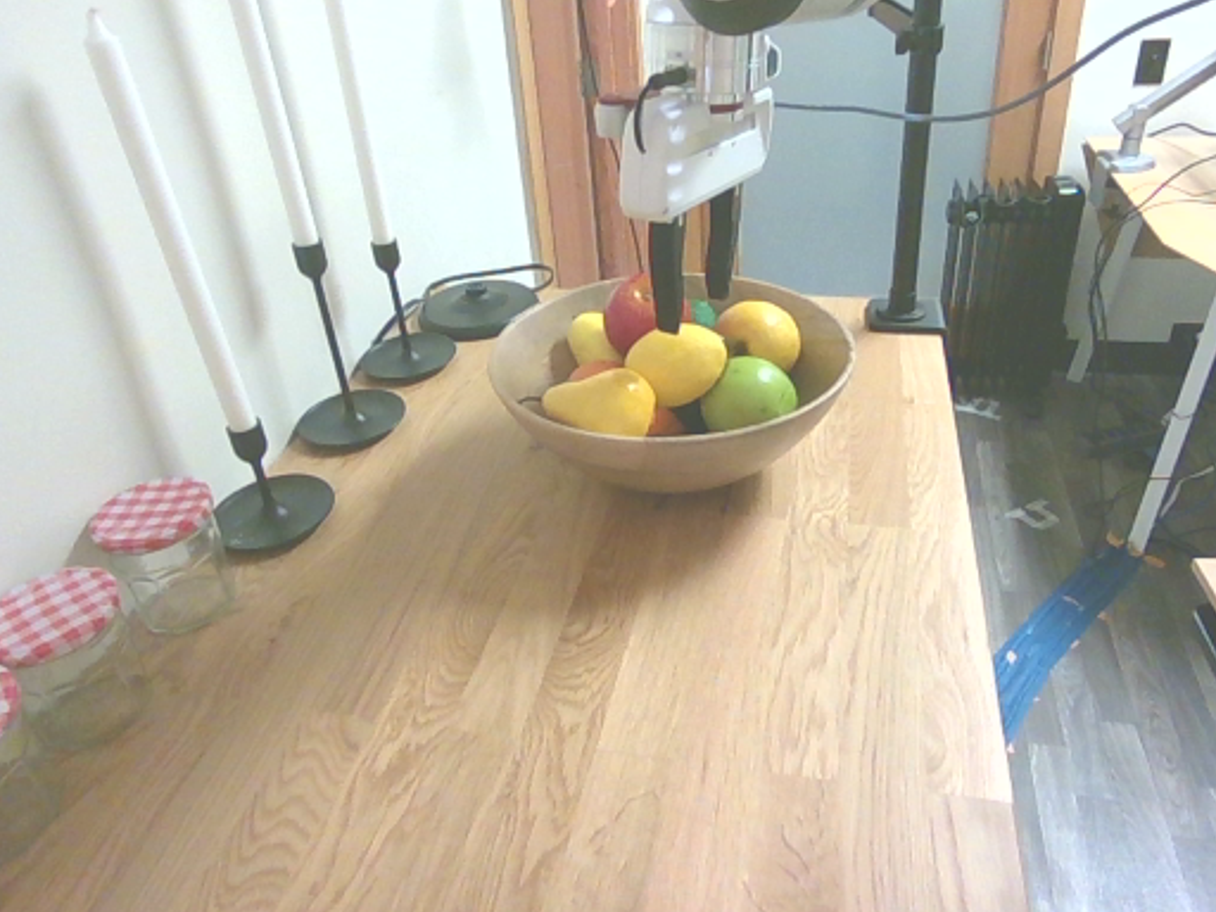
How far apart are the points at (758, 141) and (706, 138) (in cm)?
10.1
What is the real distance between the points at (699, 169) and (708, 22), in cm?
14.1
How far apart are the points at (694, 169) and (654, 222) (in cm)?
4.7
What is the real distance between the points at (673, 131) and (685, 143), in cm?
2.8
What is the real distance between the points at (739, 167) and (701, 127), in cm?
8.1
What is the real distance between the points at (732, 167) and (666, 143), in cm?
12.1
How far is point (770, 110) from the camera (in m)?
0.765
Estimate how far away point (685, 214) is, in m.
0.688
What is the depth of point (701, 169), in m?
0.681
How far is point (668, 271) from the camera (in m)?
0.703
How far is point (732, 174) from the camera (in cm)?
73.4
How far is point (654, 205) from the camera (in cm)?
63.7
